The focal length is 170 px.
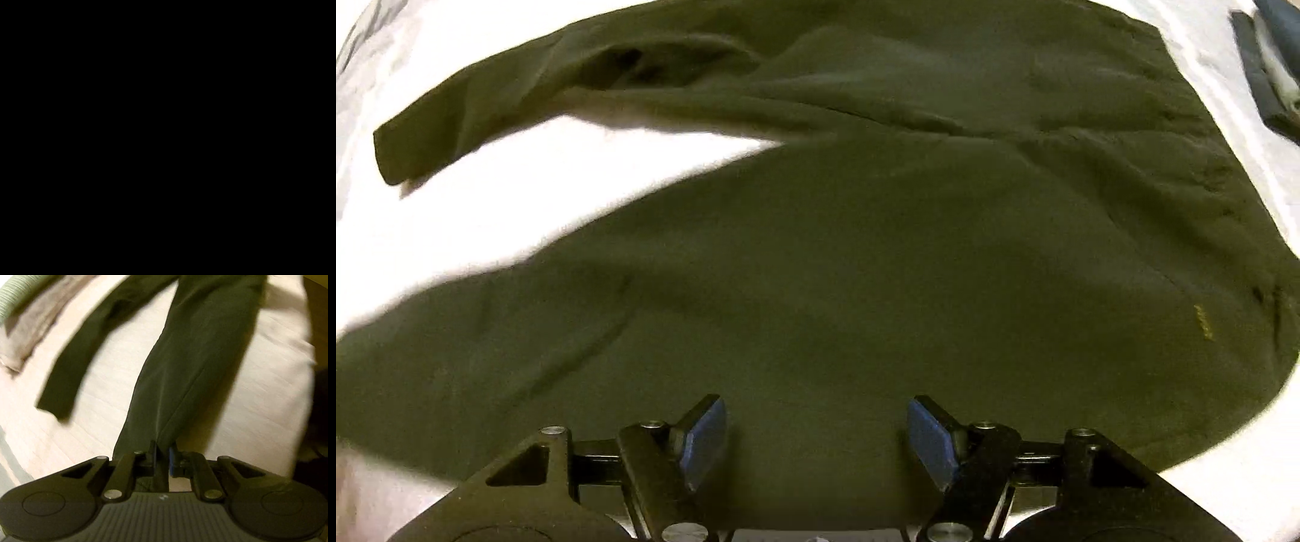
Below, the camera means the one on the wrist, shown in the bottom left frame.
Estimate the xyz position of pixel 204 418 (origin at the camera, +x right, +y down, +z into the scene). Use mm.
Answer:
(60, 15, 242)

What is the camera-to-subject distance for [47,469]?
0.975 feet

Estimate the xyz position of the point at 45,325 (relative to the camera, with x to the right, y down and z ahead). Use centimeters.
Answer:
(-44.5, -30.8, 45.9)

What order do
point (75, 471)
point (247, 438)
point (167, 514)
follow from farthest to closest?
point (247, 438) > point (75, 471) > point (167, 514)

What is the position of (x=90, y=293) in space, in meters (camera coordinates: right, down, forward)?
(-0.285, -0.443, 0.495)

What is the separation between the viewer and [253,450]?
0.695 ft

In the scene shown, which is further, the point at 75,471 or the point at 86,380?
the point at 86,380

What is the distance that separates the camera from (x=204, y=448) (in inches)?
9.08

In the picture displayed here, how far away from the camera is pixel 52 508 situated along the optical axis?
0.046 m

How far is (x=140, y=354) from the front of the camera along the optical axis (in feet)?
1.029

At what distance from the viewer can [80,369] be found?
341 mm

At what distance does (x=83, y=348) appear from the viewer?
35.1 cm

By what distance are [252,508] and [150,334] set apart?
0.340m

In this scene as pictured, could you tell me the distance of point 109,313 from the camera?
365mm

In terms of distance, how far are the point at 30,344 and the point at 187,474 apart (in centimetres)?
68.4

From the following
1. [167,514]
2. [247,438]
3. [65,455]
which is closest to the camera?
[167,514]

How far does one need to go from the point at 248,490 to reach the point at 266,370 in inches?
9.69

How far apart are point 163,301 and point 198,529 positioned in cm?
43.1

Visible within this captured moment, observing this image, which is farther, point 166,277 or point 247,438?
point 166,277

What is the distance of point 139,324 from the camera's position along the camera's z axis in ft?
1.130

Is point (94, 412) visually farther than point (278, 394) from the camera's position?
Yes

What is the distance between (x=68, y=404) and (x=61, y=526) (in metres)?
0.334

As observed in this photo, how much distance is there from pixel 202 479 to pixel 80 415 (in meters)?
0.299
